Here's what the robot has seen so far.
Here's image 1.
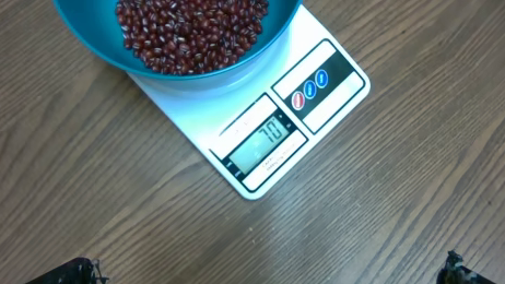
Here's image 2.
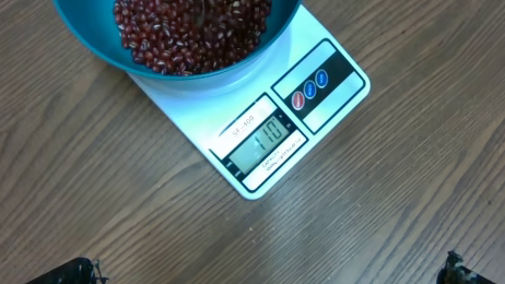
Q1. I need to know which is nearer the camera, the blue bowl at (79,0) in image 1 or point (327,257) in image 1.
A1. The blue bowl at (79,0) in image 1

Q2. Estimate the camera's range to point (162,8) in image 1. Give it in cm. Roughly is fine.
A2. 28 cm

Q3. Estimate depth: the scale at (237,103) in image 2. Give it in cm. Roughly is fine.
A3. 30 cm

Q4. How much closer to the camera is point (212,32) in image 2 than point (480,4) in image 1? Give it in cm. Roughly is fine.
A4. 7 cm

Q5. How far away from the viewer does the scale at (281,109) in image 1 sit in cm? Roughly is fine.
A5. 30 cm

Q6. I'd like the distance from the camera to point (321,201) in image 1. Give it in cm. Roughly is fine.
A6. 31 cm

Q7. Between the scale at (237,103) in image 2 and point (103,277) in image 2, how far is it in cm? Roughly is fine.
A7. 18 cm

